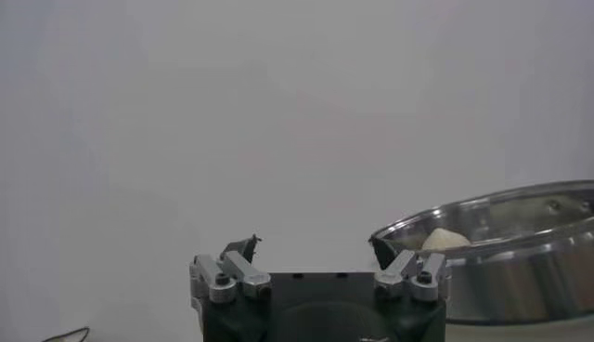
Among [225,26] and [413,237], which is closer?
[413,237]

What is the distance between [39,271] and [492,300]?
802mm

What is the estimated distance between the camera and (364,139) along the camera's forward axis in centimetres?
66.4

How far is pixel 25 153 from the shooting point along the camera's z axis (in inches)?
24.71

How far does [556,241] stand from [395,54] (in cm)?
52.2

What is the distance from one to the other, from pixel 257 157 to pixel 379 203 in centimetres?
28.1

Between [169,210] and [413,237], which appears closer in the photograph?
[413,237]

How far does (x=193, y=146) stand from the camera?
646mm

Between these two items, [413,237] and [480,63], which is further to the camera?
[480,63]

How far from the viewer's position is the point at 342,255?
25.86 inches

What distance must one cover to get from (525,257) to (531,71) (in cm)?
61.5

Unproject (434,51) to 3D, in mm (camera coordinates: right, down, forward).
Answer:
(303, -267, 674)

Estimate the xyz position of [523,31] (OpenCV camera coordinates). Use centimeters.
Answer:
(51.0, -31.8, 68.4)

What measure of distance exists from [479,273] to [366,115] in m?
0.45

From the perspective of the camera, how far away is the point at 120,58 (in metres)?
0.64

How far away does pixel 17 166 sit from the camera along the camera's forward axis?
62.7 cm

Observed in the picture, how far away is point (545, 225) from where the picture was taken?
0.45 m

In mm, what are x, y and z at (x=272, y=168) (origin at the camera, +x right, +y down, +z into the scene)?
(-56, -8, 654)

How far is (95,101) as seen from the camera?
2.087 ft

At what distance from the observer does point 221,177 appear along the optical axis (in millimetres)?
648

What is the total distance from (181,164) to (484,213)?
0.58 meters
